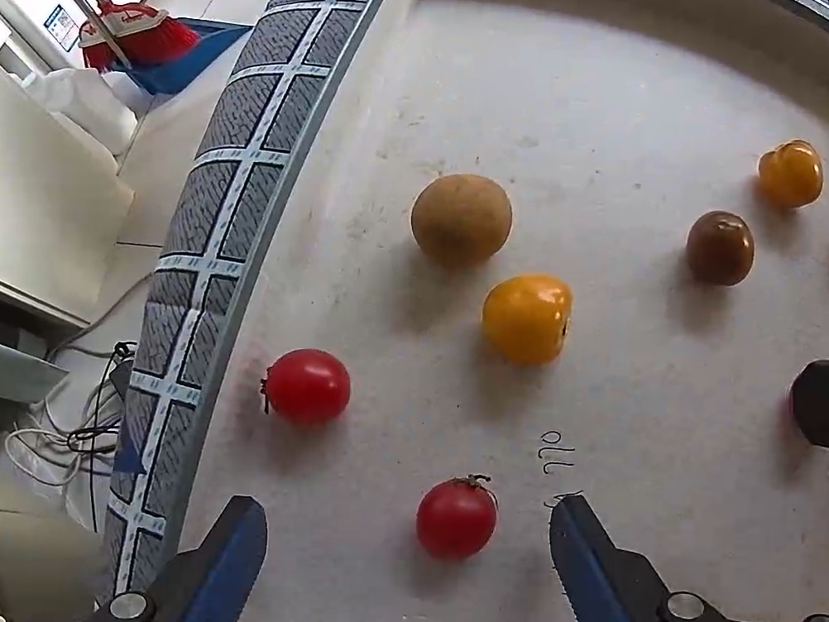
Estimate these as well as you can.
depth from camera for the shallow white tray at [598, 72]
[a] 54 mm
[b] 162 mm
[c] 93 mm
b
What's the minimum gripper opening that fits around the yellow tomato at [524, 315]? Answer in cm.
2.3 cm.
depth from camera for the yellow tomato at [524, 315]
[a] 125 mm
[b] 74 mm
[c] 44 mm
a
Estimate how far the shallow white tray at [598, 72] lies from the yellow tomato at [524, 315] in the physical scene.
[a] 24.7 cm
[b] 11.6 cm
b
